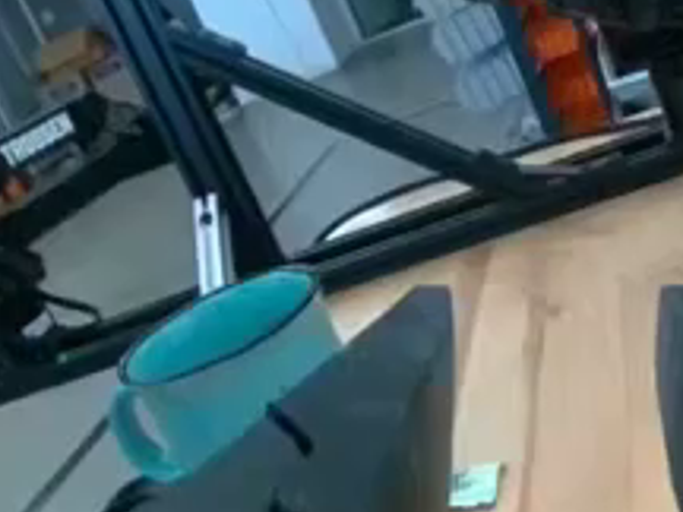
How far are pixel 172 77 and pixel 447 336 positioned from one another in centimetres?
68.6

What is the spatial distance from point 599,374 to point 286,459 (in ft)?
1.53

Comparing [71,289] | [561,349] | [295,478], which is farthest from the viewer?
[71,289]

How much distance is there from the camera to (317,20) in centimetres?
498.6

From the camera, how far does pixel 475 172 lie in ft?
2.41

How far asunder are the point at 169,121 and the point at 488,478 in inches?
15.93

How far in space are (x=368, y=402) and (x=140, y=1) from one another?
703 millimetres

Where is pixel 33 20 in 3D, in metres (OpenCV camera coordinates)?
(-1.423, -1.103, 4.845)

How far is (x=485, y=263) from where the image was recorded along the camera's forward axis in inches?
28.31

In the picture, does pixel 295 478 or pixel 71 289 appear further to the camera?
pixel 71 289

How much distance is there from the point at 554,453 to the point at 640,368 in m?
0.07

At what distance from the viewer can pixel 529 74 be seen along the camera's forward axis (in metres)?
2.65

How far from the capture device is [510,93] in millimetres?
2779

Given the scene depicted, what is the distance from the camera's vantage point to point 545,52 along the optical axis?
8.690ft

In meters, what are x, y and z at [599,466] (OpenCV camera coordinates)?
(0.112, 0.091, 0.445)

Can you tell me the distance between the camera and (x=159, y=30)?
0.74m

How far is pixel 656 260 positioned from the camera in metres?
0.60

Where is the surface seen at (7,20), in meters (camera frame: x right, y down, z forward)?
(-1.538, -1.101, 4.848)

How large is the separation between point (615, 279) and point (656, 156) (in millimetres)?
145

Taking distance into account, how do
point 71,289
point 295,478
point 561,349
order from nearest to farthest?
point 295,478 < point 561,349 < point 71,289

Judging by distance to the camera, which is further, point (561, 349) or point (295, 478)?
point (561, 349)

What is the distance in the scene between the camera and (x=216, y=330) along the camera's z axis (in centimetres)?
57.4
